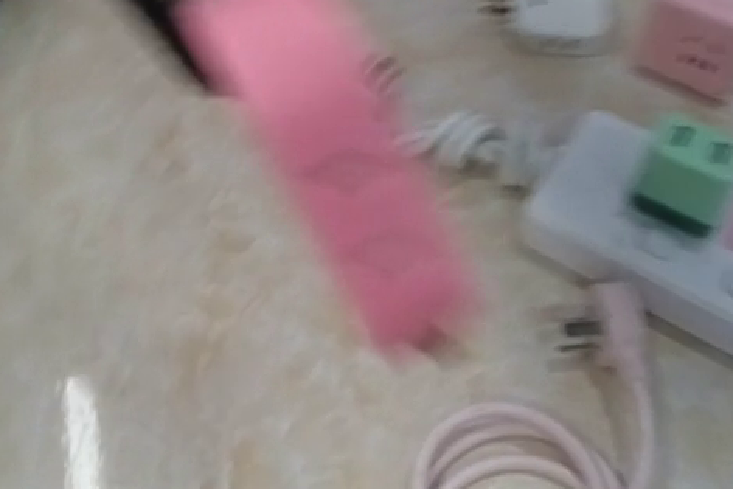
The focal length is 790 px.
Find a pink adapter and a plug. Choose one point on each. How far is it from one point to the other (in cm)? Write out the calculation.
Pink adapter: at (710, 6), depth ≈ 38.5 cm
Plug: at (555, 10), depth ≈ 45.5 cm
Gap in the image plane ≈ 6.4 cm
Depth gap = 45.5 - 38.5 = 7.0 cm
Distance = √(gap in the image plane² + depth gap²) = √(6.4² + 7.0²) = 9.5 cm
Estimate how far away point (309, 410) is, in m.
0.335
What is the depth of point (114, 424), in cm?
33.9
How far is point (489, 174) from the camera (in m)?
0.405
